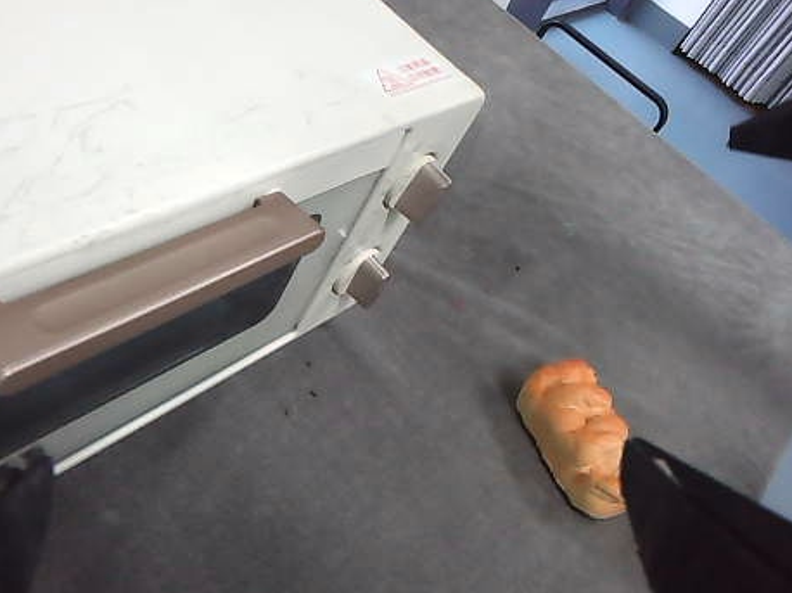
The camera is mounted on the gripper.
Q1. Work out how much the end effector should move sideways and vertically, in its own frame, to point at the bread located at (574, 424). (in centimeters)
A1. Shift 15.1 centimeters right and 19.6 centimeters down.

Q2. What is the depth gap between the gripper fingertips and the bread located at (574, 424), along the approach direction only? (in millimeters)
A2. 338 millimeters along the approach axis.

